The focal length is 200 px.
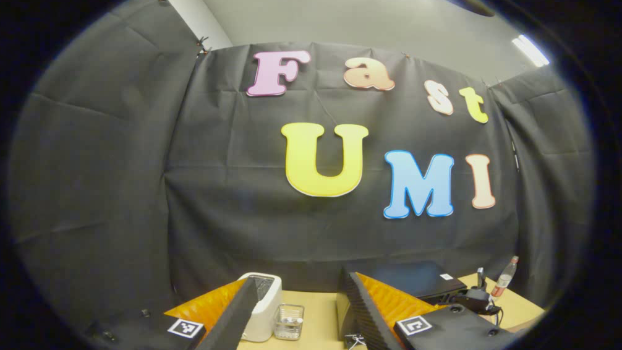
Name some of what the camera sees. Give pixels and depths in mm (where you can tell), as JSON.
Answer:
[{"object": "white toaster", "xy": [265, 308], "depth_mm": 352}, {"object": "small clear glass container", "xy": [289, 322]}]

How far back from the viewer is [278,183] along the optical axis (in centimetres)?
75.1

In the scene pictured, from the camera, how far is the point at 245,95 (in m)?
0.81

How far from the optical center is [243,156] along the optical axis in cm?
76.1

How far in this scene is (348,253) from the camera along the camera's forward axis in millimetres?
723

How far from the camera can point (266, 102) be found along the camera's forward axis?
81.7 centimetres

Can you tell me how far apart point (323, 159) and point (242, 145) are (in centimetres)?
34.0

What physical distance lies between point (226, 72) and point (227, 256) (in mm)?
990

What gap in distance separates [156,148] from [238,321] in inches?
30.34

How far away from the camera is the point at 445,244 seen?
0.73 metres

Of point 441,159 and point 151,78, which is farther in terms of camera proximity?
point 441,159

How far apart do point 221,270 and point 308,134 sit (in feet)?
2.44

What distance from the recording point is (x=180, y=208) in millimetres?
677

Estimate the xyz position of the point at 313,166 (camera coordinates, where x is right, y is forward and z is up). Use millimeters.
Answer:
(9, 768, 37)

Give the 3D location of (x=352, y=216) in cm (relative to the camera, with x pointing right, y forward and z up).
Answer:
(16.3, 74.6, -18.3)

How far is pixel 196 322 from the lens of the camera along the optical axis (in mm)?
60

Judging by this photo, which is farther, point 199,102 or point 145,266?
point 199,102

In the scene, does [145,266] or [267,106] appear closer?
[145,266]
